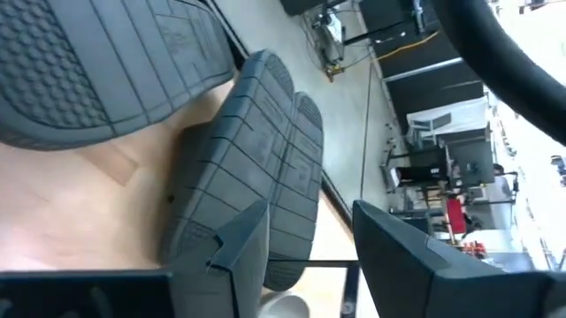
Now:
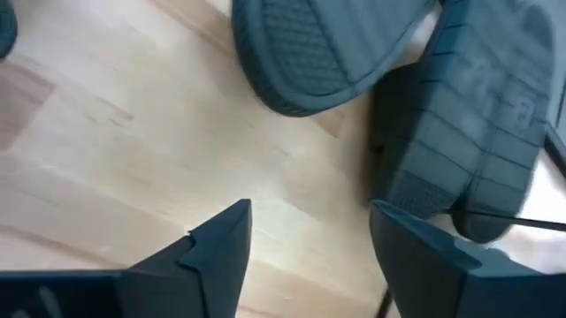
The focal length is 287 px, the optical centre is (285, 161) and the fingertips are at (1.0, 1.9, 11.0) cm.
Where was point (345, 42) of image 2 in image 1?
[106, 84]
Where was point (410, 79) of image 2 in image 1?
[203, 135]
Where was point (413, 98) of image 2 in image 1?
[202, 151]
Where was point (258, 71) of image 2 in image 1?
out of view
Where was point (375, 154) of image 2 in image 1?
[168, 204]
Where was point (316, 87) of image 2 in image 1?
[61, 118]
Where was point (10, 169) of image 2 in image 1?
out of view
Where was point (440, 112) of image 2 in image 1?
[226, 166]
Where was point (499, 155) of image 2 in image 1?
[285, 207]
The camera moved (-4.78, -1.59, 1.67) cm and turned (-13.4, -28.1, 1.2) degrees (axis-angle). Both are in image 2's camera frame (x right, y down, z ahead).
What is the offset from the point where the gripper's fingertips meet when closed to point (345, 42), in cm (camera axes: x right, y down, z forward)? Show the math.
Same point in image 1: (106, 84)
Lens distortion: small
Corrected for the turn = (106, 84) rotated by (13.4, 28.1, -1.2) degrees = (257, 26)
Shift in x = 257 - 345 = -88 px
Pixels from centre = 257 - 285 = -28 px
Depth = (focal length × move right - pixels from centre × move ahead) / shift = (287 × (-4.78) - (-28) × 1.67) / (-88) = (-1371.86 - (-46.76)) / (-88) = -1325.1 / (-88) = 15.1 cm
Right of the camera = (x - centre x) × depth / focal length = (345 - 285) × 15.1 / 287 = 3.2 cm
Down from the camera = (y - centre y) × depth / focal length = (42 - 161) × 15.1 / 287 = -6.3 cm
Offset = (right, down, depth) - fingertips = (3.2, -6.3, 15.1) - (1.0, 1.9, 11.0) = (2.2, -8.2, 4.1) cm
Is that point where the fingertips would close? no
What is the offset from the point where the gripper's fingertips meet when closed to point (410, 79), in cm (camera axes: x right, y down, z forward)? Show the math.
Same point in image 1: (203, 135)
Lens distortion: small
Corrected for the turn = (203, 135) rotated by (13.4, 28.1, -1.2) degrees = (346, 65)
Shift in x = 346 - 410 = -64 px
Pixels from centre = 346 - 285 = 61 px
Depth = (focal length × move right - pixels from centre × move ahead) / shift = (287 × (-4.78) - 61 × 1.67) / (-64) = (-1371.86 - 101.87) / (-64) = -1473.73 / (-64) = 23.0 cm
Right of the camera ≈ 10.1 cm
Down from the camera ≈ -6.7 cm
Offset = (right, down, depth) - fingertips = (10.1, -6.7, 23.0) - (1.0, 1.9, 11.0) = (9.1, -8.6, 12.0) cm
Is that point where the fingertips would close? no
